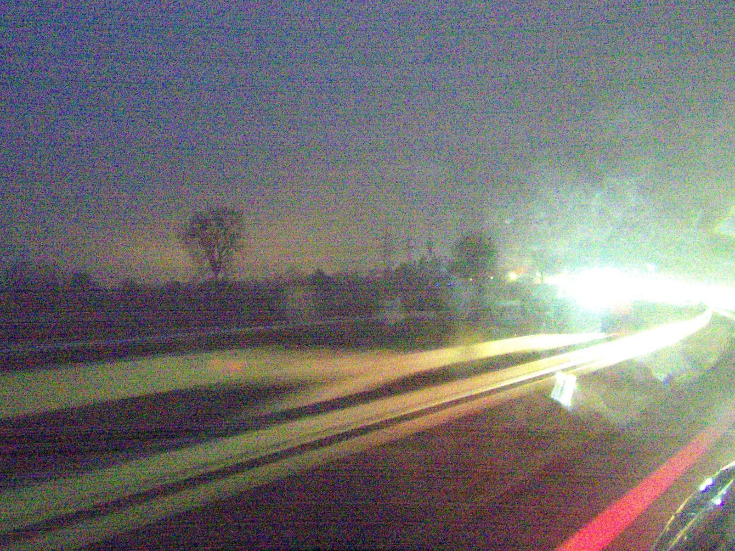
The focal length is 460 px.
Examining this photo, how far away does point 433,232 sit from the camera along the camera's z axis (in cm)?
238

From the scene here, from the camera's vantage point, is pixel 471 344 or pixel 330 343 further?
pixel 471 344

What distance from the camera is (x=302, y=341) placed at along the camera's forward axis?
874 cm

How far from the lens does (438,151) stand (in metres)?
2.54

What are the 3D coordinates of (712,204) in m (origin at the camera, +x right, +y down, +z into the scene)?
(54.80, -10.87, 76.31)

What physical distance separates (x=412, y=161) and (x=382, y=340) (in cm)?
769

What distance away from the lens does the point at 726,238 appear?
77133 mm

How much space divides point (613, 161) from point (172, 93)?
2.31 meters

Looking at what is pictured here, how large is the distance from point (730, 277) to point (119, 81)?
10451cm

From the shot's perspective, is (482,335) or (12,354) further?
(482,335)

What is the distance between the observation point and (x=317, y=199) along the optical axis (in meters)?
2.06

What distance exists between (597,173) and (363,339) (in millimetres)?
7370

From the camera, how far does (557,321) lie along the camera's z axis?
14.6 m

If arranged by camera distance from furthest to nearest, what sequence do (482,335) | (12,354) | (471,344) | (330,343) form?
(482,335) → (471,344) → (330,343) → (12,354)

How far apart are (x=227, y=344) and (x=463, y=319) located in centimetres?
714

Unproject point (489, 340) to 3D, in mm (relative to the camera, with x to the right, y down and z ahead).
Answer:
(2966, 1532, 11436)

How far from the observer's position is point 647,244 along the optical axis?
8300 centimetres

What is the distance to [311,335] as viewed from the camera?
9.08 meters

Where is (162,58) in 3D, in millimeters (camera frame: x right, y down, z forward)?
(-505, -517, 1090)

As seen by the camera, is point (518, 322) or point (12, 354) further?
point (518, 322)

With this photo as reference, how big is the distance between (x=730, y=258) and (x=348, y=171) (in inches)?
3937

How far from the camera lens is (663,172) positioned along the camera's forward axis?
253 centimetres

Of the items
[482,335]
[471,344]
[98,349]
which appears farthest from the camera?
[482,335]
